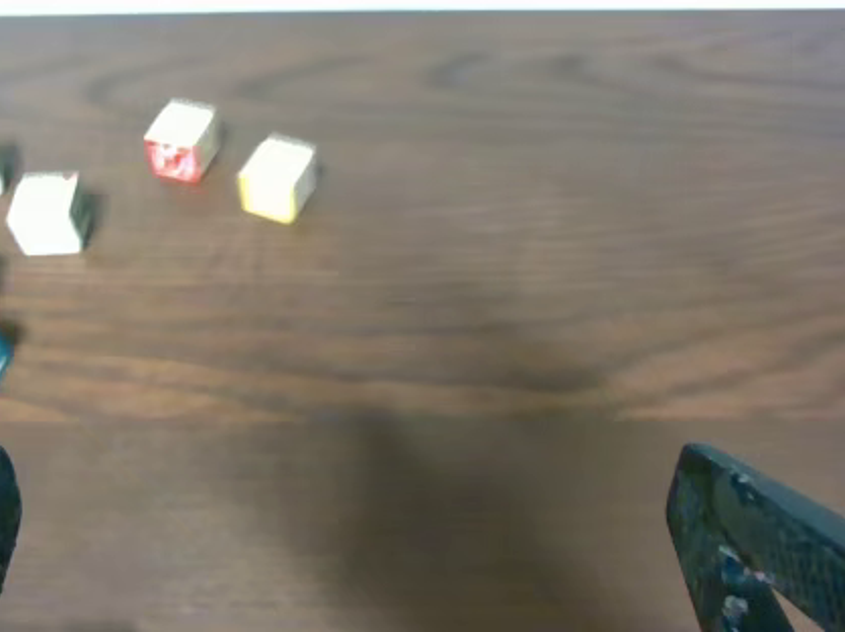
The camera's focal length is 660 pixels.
(1) The yellow cube seen at x=278, y=175: how wide? Roughly is fine.
Solution: 41mm.
(2) how wide would u say the red-marked cube seen at x=183, y=142 is
Roughly is fine.
Solution: 42mm.
(3) Compute the depth of the yellow cube seen at x=278, y=175 in camera coordinates. Roughly is fine.
Solution: 354mm.
